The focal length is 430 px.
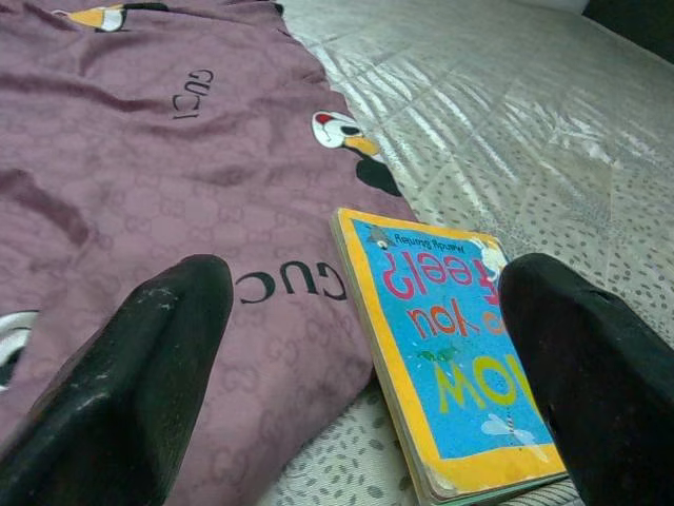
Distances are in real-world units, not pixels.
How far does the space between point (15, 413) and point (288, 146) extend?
0.287 m

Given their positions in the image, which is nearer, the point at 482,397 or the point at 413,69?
the point at 482,397

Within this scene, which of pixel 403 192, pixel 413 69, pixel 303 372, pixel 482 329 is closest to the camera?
pixel 303 372

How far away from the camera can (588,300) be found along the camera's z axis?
7.3 centimetres

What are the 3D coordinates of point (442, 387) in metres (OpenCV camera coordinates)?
(0.055, 0.073, 0.231)

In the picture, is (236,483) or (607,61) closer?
(236,483)

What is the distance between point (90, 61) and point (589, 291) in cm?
47.0

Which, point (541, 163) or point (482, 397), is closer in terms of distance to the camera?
point (482, 397)

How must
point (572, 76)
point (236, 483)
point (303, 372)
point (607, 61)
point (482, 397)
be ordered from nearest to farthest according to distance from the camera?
1. point (236, 483)
2. point (303, 372)
3. point (482, 397)
4. point (572, 76)
5. point (607, 61)

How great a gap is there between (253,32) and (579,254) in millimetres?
461

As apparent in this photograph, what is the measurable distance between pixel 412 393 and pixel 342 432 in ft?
0.140

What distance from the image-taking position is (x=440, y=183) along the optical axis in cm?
44.7

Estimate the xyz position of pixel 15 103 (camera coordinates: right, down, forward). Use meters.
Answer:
(-0.255, -0.116, 0.334)

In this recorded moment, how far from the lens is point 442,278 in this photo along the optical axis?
0.982ft

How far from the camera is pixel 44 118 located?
0.328 m

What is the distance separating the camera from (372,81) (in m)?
0.600

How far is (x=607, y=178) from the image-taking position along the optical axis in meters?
0.557

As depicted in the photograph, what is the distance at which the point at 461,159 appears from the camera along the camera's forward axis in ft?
1.628

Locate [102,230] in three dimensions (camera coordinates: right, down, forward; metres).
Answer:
(-0.134, -0.012, 0.240)

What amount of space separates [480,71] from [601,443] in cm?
80.2

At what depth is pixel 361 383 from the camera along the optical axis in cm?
22.7

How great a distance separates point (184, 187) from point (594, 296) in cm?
25.5

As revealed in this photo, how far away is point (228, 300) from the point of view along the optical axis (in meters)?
0.105
